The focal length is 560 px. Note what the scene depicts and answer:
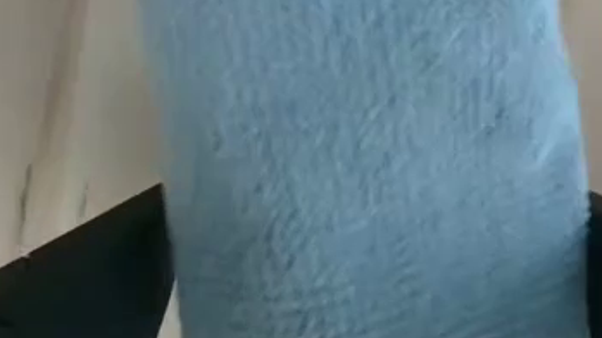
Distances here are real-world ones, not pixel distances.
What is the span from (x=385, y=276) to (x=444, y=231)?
0.037 feet

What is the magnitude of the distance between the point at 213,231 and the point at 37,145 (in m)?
0.049

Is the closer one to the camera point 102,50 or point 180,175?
point 180,175

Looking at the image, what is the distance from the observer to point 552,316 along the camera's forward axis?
0.090 m

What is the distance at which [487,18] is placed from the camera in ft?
0.266

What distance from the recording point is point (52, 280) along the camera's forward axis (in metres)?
0.069

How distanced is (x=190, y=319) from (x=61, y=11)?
0.203 ft

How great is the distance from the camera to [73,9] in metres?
0.105

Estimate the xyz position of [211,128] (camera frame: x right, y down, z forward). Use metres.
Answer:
(-0.013, -0.006, 0.084)

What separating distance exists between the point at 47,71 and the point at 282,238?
0.194ft

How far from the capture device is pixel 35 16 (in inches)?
4.17

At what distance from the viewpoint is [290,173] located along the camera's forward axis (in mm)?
85

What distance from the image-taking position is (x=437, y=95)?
0.271ft

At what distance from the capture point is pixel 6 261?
0.121m

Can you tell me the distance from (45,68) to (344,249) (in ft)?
0.223

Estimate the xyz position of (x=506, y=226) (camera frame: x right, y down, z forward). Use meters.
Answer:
(0.032, 0.009, 0.086)

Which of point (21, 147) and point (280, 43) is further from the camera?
point (21, 147)

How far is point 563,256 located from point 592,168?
25 millimetres

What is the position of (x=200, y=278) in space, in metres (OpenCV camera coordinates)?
(-0.015, 0.017, 0.088)

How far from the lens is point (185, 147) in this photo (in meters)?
0.085

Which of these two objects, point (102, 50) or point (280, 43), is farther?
point (102, 50)
